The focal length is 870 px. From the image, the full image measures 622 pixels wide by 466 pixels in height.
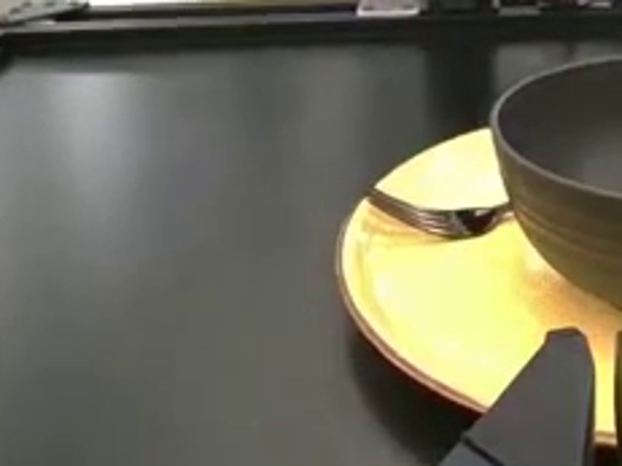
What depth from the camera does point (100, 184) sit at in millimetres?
525

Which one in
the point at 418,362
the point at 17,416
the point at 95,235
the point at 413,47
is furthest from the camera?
the point at 413,47

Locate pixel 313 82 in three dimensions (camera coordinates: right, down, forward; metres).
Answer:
(0.004, -0.106, 0.632)

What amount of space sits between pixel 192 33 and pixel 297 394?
45.6 centimetres

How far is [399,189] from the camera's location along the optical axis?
427mm

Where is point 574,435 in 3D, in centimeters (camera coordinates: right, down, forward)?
(2.3, 1.8, 7.3)

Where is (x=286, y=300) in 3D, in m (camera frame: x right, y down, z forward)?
(-0.009, 0.029, 0.396)

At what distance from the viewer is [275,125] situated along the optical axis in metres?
0.57

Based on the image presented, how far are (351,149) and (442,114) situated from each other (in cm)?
7.0

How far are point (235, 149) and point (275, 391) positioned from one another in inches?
9.05

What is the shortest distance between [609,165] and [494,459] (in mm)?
328

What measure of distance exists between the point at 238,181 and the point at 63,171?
108mm

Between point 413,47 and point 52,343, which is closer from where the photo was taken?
point 52,343

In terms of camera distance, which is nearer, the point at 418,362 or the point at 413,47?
the point at 418,362

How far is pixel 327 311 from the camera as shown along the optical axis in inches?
15.09

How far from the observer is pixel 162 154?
54.9 centimetres

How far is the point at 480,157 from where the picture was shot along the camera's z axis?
0.45 meters

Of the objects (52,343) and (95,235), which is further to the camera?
(95,235)

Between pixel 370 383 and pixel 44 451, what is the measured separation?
0.378 ft

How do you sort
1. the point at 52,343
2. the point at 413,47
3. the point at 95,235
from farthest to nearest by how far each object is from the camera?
the point at 413,47 > the point at 95,235 > the point at 52,343

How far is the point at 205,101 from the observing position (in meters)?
0.62

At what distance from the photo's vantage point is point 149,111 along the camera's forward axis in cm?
61.3

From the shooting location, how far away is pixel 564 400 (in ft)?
0.26
